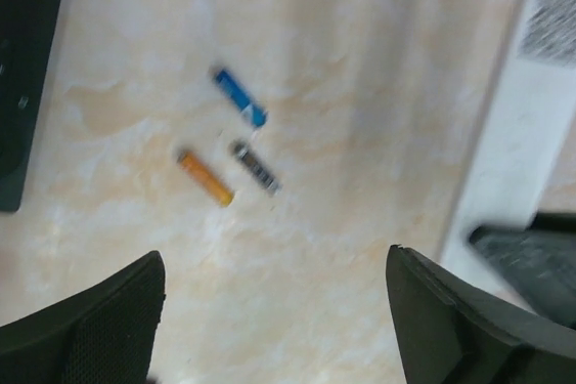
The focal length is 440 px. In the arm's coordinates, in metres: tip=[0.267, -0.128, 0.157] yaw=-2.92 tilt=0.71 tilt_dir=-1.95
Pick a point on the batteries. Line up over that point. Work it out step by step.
Batteries: pixel (256, 167)
Where the gripper would land: (178, 168)
Error right in the picture ~ 0.049 m
Error up in the picture ~ -0.003 m
Picture right, in the arm's axes = (cos(yaw), sin(yaw)) = (cos(-2.92), sin(-2.92)) = (-0.976, -0.220)
Picture up, in the arm's axes = (-sin(yaw), cos(yaw)) = (0.220, -0.976)
Move = error right * picture right + error up * picture up = 0.049 * (-0.976, -0.220) + (-0.003) * (0.220, -0.976) = (-0.048, -0.008) m
Goal = tip + move = (0.267, -0.128) + (-0.048, -0.008) = (0.219, -0.136) m
Length of the move = sqrt((-0.048)**2 + (-0.008)**2) = 0.049 m
Lined up already (within 0.02 m)? 0.049 >= 0.02, so no
